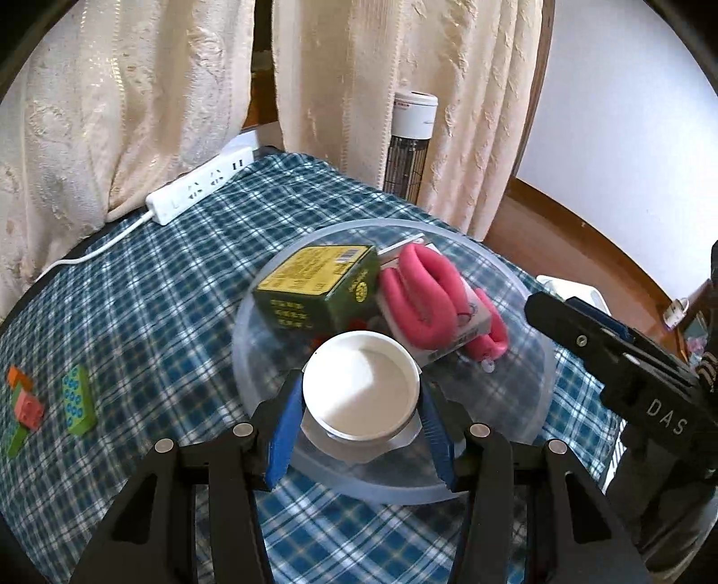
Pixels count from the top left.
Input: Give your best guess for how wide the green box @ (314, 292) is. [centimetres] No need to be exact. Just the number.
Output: 8
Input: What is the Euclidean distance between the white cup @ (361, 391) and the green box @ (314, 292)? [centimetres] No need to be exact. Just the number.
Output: 6
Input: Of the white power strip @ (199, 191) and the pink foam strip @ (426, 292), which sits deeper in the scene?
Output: white power strip
